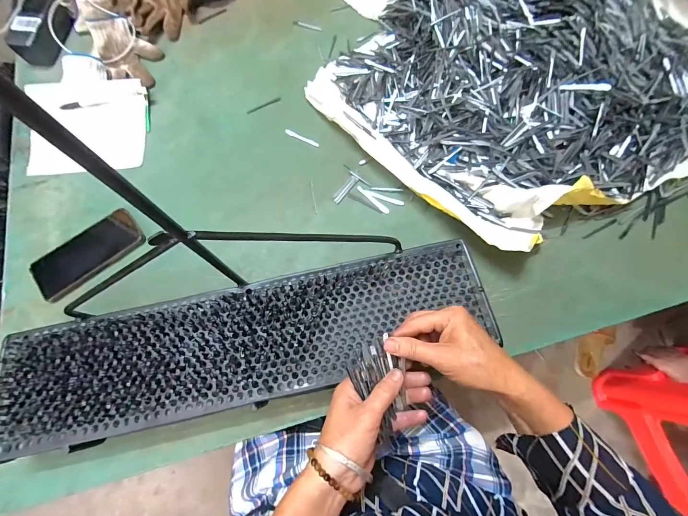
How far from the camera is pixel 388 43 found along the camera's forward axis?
592 millimetres

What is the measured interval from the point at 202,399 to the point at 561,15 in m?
0.800

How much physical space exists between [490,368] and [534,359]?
90.4cm

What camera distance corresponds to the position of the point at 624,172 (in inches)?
19.40

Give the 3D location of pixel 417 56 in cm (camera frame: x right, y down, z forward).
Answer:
(13.2, -36.3, 55.8)

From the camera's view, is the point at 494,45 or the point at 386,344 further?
the point at 494,45

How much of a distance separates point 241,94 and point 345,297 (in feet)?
1.549

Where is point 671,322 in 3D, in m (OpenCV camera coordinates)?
(1.080, 0.214, 1.022)

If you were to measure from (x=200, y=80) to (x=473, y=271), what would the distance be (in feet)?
2.051

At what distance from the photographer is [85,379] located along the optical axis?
1.193 ft

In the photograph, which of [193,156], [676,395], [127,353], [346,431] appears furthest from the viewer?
[676,395]

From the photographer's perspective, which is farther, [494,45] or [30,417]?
[494,45]

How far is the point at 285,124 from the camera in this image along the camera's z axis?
1.891ft

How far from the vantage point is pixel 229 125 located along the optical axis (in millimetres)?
582

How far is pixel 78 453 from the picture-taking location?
395 mm

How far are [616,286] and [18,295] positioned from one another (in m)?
0.899

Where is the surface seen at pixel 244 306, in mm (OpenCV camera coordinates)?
(-126, 61, 395)

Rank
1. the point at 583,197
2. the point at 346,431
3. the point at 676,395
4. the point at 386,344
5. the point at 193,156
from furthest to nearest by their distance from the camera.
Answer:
the point at 676,395
the point at 193,156
the point at 583,197
the point at 386,344
the point at 346,431

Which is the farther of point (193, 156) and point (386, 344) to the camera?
point (193, 156)

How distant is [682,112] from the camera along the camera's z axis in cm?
50.9

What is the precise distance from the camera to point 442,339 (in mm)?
315

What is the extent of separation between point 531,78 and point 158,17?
739mm

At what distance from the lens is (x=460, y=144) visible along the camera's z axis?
1.680 ft
